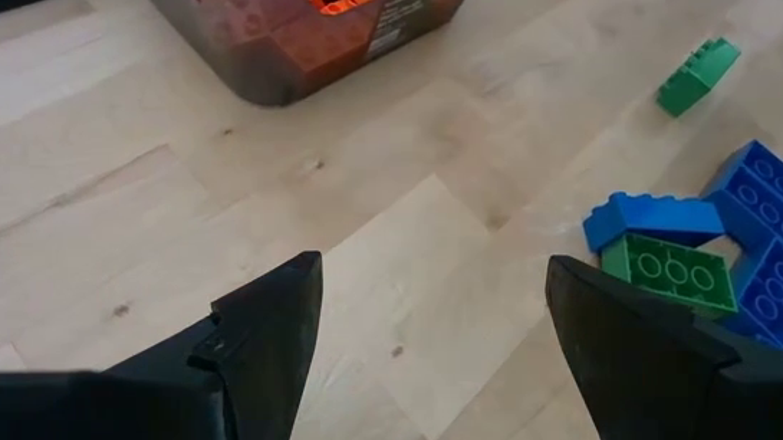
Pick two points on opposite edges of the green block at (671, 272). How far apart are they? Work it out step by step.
Physical size ≈ 7.2 cm
Endpoints: (605, 250), (733, 293)
Size in pixels = √((733 − 605)² + (293 − 250)²) = 135 px
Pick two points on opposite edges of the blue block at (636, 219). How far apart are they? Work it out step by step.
Physical size ≈ 7.2 cm
Endpoints: (583, 223), (717, 215)
Size in pixels = √((717 − 583)² + (223 − 215)²) = 134 px
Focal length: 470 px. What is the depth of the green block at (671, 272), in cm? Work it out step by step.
Depth = focal length × physical size ÷ size in pixels = 470 × 7.2 ÷ 135 = 25.1 cm
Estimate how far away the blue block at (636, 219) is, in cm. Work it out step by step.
Depth = focal length × physical size ÷ size in pixels = 470 × 7.2 ÷ 134 = 25.3 cm
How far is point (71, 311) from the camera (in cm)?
19.1
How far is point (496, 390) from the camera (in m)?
0.217
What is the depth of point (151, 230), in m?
0.214
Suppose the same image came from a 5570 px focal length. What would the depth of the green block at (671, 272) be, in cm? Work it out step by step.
Depth = focal length × physical size ÷ size in pixels = 5570 × 7.2 ÷ 135 = 297.1 cm
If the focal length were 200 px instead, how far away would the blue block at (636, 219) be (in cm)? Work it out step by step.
Depth = focal length × physical size ÷ size in pixels = 200 × 7.2 ÷ 134 = 10.7 cm
